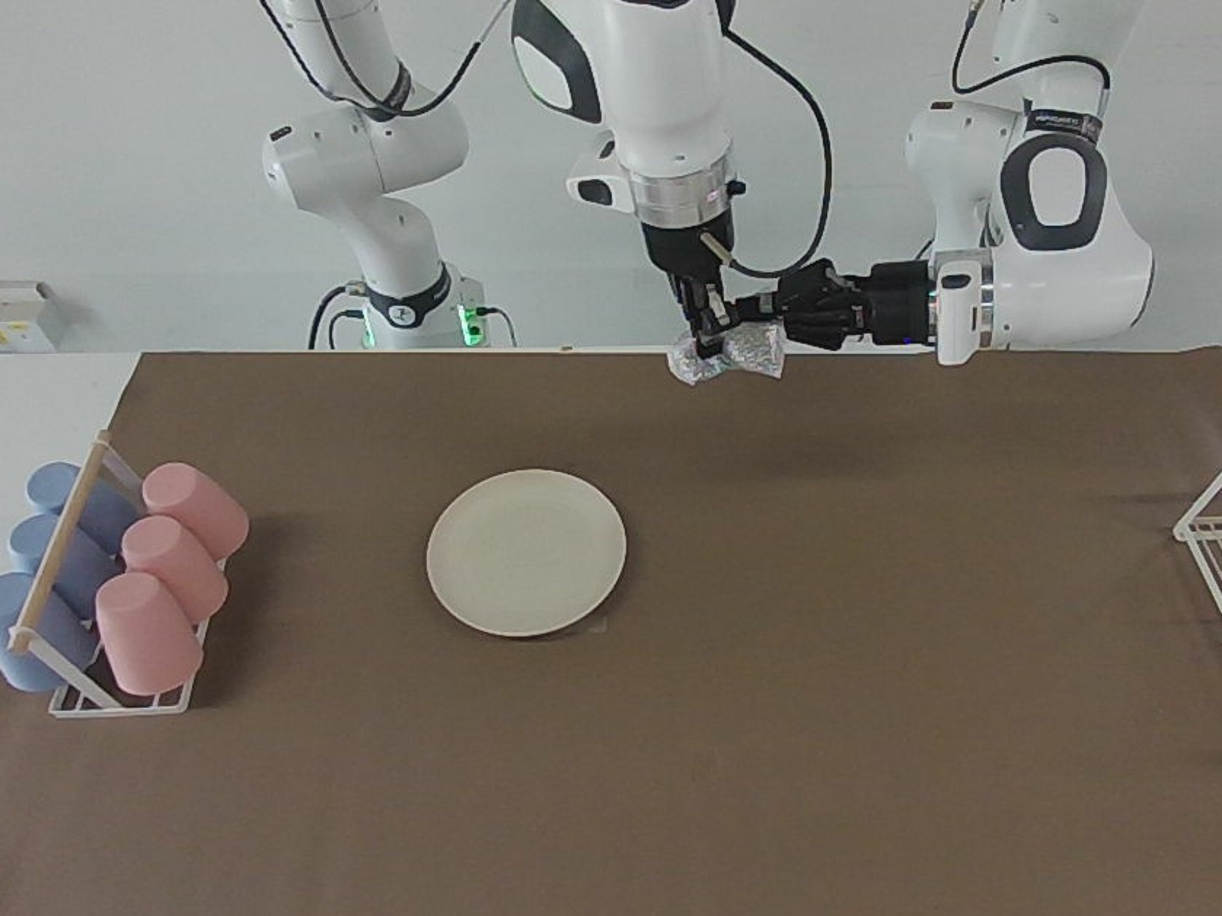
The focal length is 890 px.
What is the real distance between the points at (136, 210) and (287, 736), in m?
1.336
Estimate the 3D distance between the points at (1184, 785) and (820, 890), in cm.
38.9
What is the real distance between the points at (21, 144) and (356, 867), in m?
1.549
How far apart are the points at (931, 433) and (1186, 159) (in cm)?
104.9
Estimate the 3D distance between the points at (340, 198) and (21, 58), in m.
0.866
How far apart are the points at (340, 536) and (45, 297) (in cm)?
133.4
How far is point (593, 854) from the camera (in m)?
0.853
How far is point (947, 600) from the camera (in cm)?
102.2
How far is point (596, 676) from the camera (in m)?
0.960
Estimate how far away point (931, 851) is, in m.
0.859
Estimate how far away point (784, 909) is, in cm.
82.6
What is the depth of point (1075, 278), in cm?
73.8
